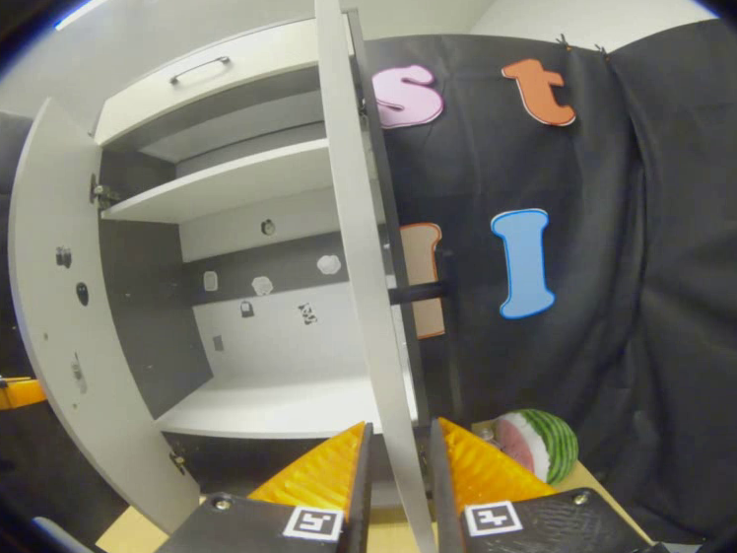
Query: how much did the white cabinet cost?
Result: Can't tell from the photo.
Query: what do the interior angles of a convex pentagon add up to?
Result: They add up to 540 degrees.
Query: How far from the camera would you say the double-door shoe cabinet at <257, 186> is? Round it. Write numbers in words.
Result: Twenty-one inches
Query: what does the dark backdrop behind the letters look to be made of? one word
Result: Fabric
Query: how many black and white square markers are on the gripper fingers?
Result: There are two square markers on the gripper fingers.
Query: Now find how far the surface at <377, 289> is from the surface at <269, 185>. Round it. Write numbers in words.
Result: Nineteen inches
